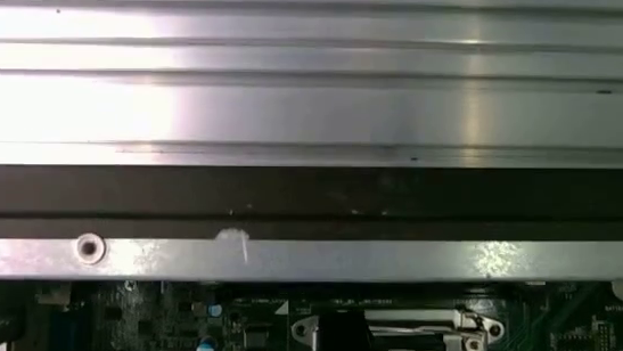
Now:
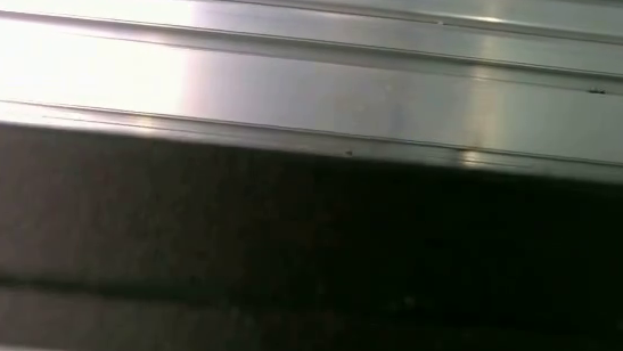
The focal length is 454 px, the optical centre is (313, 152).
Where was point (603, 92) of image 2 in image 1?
[609, 92]
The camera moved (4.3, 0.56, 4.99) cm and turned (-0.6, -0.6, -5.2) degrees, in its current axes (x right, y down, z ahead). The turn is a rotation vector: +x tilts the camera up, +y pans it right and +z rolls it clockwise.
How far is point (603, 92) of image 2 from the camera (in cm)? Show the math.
Match in image 1: (609, 92)
Lens distortion: small
Without the rotation = (609, 92) rotated by (0.6, 0.6, 5.2) degrees = (621, 114)
Disparity in y = 114 − 92 = 22 px
Pixels from centre = 114 − 152 = -38 px
Depth = (focal length × move down − pixels from centre × move ahead) ÷ disparity = (454 × 0.56 − (-38) × 4.99) ÷ 22 = (254.24 − (-189.62)) ÷ 22 = 443.86 ÷ 22 = 20.2 cm
